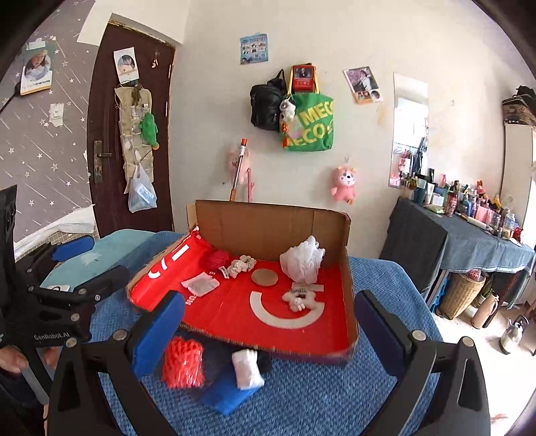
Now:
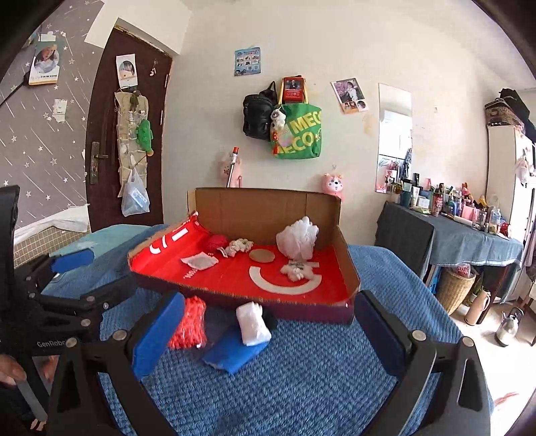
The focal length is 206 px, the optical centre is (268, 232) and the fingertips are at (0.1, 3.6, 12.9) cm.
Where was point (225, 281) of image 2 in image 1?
[224, 311]
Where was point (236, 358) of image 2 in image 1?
[231, 400]
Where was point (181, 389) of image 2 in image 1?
[182, 425]
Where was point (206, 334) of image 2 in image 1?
[204, 373]
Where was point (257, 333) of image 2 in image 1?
[250, 381]
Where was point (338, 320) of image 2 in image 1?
[334, 363]
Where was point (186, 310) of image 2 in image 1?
[182, 359]
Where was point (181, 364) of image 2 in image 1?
[182, 402]
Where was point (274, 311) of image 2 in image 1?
[269, 353]
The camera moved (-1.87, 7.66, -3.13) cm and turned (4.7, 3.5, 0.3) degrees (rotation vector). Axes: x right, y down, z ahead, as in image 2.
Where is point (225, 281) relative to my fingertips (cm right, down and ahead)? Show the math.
Same point in image 1: (224, 311)
Lens distortion: too large to triangulate
Depth ≈ 34.3 cm
Right of the camera ≈ -7.5 cm
Down from the camera ≈ 8.4 cm
From the fingertips = (right, down, depth) − fingertips = (-7.5, 8.4, 34.3) − (0.1, 3.6, 12.9) = (-7.6, 4.8, 21.4) cm
Between the fingers? no
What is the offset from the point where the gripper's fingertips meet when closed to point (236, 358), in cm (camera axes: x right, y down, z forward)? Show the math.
Same point in image 1: (231, 400)
Lens distortion: too large to triangulate
Depth ≈ 18.9 cm
Right of the camera ≈ -3.4 cm
Down from the camera ≈ 13.5 cm
From the fingertips = (right, down, depth) − fingertips = (-3.4, 13.5, 18.9) − (0.1, 3.6, 12.9) = (-3.5, 9.9, 6.0) cm
Between the fingers? no
